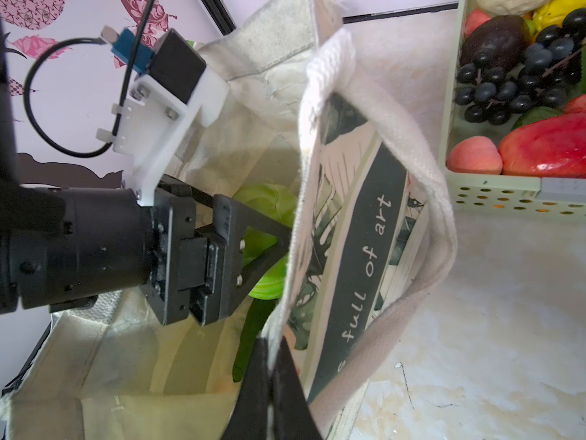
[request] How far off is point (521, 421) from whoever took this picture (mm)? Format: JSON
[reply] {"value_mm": 220}
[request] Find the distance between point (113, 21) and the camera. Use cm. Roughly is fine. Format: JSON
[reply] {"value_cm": 46}
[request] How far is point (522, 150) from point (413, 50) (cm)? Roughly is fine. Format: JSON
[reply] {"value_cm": 26}
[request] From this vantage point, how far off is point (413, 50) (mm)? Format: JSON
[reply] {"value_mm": 388}
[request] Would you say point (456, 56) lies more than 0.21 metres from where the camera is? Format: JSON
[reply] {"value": true}
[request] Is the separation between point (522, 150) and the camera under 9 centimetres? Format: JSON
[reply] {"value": false}
